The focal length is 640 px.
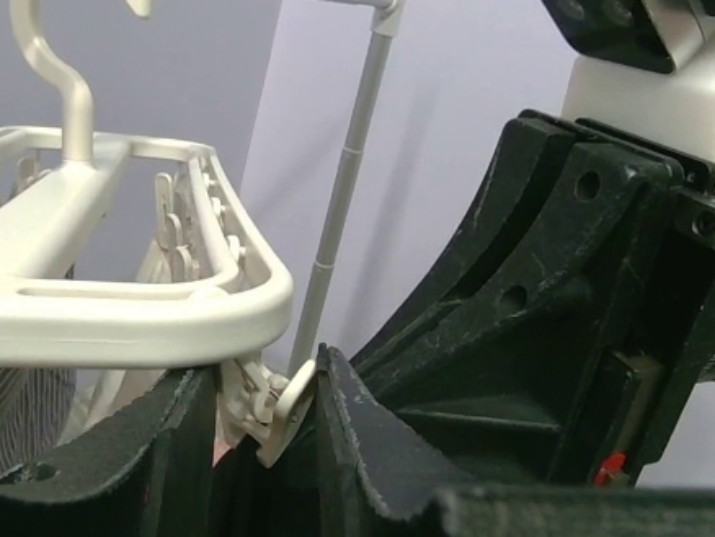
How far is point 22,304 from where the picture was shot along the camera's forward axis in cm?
10.7

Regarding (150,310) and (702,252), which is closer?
(150,310)

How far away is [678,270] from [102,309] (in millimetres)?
136

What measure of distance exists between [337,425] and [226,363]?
4.3 centimetres

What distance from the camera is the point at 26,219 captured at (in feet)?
0.548

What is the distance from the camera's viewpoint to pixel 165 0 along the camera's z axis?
2.244ft

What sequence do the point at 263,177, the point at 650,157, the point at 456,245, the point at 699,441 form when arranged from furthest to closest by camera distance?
the point at 263,177, the point at 699,441, the point at 456,245, the point at 650,157

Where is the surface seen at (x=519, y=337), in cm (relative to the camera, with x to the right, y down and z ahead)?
(4.2, 1.8, 17.0)

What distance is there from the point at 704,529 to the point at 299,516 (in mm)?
140

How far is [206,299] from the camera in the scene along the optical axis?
123mm

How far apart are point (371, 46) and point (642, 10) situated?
484 mm

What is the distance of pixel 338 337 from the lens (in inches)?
38.25

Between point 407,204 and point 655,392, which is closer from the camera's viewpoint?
point 655,392

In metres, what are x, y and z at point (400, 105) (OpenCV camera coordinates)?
(0.055, -0.211, 0.840)

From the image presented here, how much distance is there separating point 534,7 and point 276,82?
1.141ft

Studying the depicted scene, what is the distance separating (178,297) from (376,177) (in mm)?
769

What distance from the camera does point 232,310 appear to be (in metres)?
0.122

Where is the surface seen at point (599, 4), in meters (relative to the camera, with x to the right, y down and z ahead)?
(0.060, -0.066, 0.165)

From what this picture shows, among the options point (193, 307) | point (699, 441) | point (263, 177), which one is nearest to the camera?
point (193, 307)

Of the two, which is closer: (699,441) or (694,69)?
(694,69)

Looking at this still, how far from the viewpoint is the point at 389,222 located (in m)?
0.892

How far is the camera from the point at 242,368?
134 mm

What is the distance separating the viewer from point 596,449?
0.173m
